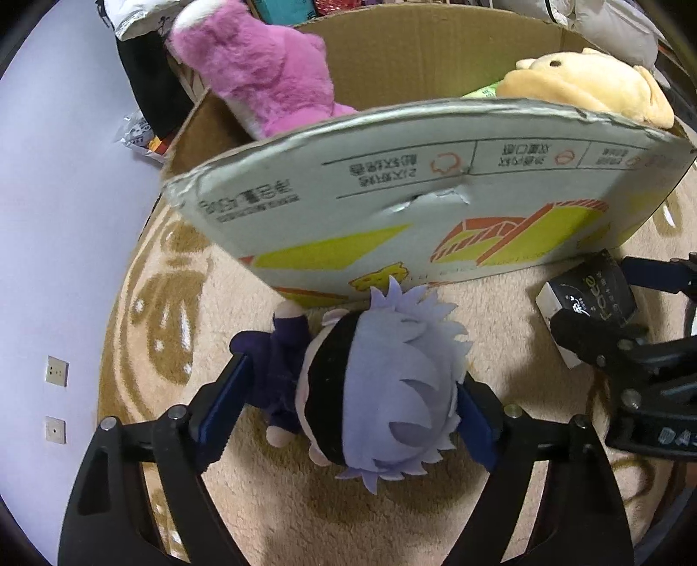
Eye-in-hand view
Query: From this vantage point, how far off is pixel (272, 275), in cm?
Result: 10 centimetres
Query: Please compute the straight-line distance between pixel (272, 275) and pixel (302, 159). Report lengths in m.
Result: 0.06 metres
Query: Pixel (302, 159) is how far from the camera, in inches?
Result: 2 inches
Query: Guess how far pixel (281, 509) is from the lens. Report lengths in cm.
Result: 10 centimetres
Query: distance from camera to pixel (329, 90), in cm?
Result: 8 centimetres
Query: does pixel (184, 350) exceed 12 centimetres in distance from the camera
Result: yes
